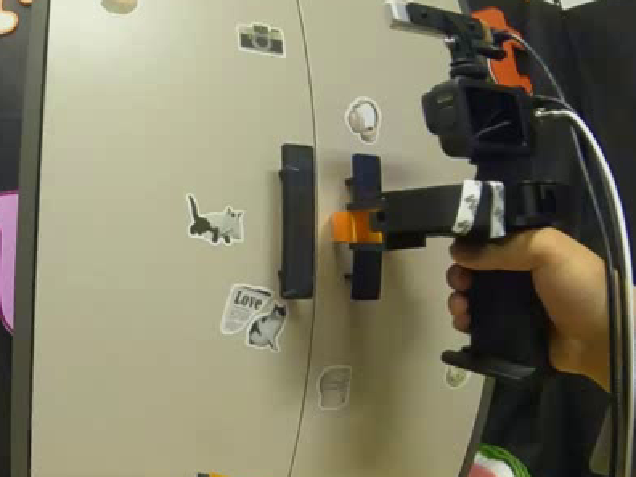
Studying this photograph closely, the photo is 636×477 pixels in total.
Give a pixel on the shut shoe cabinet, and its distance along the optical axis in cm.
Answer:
(166, 349), 40.4 cm

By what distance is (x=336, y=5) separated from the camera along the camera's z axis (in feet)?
1.675

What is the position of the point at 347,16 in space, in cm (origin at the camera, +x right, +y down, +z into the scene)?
(5.6, -26.1, 51.5)

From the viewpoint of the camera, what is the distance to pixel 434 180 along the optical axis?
541 millimetres

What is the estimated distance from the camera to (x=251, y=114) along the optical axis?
0.447m

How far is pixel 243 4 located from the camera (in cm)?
45.8

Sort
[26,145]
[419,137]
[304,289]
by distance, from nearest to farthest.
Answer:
[26,145] < [304,289] < [419,137]

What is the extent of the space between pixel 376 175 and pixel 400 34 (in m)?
0.216

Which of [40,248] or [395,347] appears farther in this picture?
[395,347]

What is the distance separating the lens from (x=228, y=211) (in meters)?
0.431

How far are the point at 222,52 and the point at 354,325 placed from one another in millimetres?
307

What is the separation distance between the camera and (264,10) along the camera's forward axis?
0.468m

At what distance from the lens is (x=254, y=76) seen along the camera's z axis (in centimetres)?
45.3

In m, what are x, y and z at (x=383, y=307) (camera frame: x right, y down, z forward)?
(0.067, 0.073, 0.504)

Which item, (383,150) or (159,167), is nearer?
(159,167)

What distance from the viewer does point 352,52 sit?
509mm

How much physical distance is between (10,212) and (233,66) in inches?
18.47

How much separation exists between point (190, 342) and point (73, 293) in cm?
11.0
